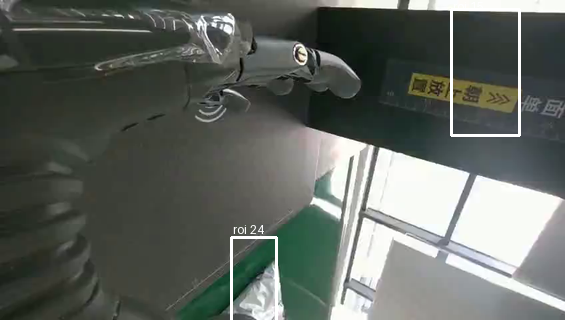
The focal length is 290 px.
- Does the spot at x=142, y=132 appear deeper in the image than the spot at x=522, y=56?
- no
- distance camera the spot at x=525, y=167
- 24.1 cm
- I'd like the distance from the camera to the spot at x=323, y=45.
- 32.1 cm
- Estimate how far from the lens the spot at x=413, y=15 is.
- 26.0 cm
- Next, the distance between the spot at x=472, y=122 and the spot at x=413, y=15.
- 11.2 cm
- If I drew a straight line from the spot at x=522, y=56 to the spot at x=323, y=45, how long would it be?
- 18.1 cm
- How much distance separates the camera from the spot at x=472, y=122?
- 25.5 cm
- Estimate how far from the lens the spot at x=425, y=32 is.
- 25.8 cm
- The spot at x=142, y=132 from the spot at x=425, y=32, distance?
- 25.2 cm
